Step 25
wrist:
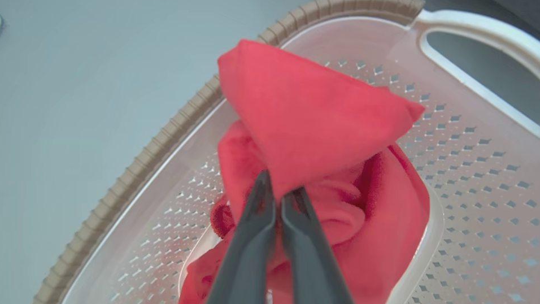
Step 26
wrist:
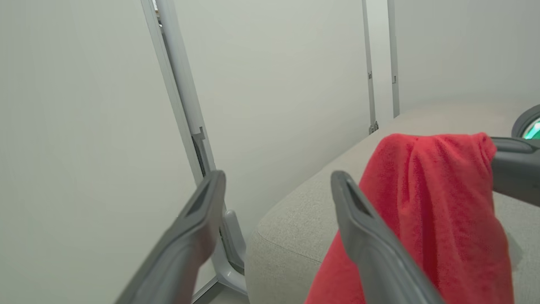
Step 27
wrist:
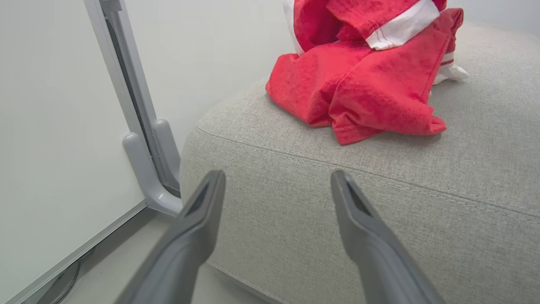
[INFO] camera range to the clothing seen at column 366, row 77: 9.5 inches
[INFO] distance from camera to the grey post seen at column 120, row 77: 22.0 inches
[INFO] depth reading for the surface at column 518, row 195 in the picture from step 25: 6.7 inches
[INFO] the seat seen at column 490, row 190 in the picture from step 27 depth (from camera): 8.0 inches
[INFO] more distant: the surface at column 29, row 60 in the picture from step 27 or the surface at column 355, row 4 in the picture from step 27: The surface at column 29, row 60 in the picture from step 27
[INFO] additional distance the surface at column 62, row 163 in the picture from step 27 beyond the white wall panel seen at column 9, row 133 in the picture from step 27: 2.8 inches
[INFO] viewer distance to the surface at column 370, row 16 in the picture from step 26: 53.6 inches
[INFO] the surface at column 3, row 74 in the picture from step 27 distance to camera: 15.9 inches
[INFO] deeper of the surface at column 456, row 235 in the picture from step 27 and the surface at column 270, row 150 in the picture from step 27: The surface at column 270, row 150 in the picture from step 27
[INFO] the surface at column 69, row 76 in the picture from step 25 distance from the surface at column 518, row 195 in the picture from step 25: 17.7 inches
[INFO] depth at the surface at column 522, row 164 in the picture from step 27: 8.2 inches
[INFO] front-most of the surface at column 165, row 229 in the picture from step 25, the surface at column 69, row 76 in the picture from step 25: The surface at column 165, row 229 in the picture from step 25
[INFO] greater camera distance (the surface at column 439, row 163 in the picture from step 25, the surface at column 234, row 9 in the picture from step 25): The surface at column 234, row 9 in the picture from step 25
